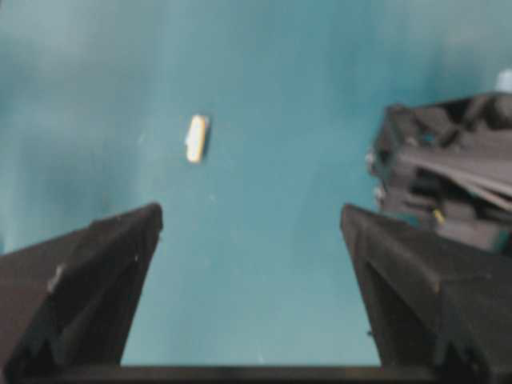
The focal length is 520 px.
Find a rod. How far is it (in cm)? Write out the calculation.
Pixel: (197, 138)
Opposite edges: (193, 163), (201, 114)
Span in the image = √((201 − 193)² + (163 − 114)²) = 50 px
Actual span ≈ 3.0 cm
Depth = focal length × actual span ÷ span in the image = 520 × 3.0 ÷ 50 = 31.2 cm
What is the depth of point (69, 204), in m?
0.316
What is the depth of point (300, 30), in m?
0.319
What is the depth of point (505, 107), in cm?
23.8
